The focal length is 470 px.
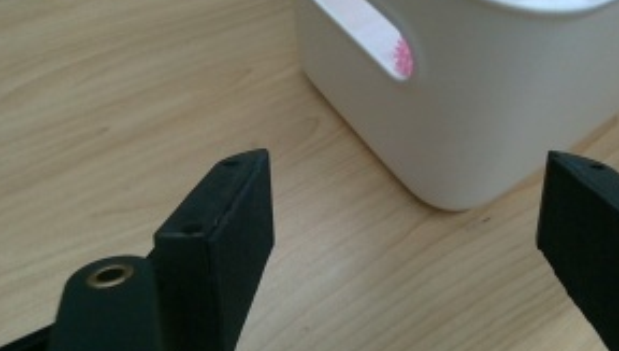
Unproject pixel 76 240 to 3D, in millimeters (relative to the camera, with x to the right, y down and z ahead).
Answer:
(-121, 33, 259)

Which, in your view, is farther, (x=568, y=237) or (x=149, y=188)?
(x=149, y=188)

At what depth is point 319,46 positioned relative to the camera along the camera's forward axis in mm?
262

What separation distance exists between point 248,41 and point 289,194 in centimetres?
13.4

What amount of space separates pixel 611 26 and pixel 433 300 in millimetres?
149

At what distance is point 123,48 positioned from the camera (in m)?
0.344

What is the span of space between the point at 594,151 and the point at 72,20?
38.0cm

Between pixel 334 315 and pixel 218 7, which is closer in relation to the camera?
pixel 334 315

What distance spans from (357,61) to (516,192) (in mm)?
125

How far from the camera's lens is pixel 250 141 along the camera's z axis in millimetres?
294

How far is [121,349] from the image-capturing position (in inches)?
2.19

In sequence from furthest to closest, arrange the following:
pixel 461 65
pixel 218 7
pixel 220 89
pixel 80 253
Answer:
pixel 218 7 → pixel 220 89 → pixel 80 253 → pixel 461 65

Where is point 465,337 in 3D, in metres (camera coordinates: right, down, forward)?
(0.077, 0.079, 0.225)

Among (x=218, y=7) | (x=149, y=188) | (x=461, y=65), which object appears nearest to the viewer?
(x=461, y=65)

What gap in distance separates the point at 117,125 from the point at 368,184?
0.161 m

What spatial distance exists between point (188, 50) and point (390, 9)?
0.199m

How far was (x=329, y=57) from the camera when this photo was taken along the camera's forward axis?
10.16 inches

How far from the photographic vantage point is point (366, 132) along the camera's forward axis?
267 millimetres

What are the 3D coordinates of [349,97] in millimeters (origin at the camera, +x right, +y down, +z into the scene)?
(23, -44, 264)

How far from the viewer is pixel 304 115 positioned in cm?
30.3

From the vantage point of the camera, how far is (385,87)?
218 millimetres

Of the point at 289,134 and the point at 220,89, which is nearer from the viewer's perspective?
the point at 289,134

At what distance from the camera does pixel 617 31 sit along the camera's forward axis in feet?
0.566
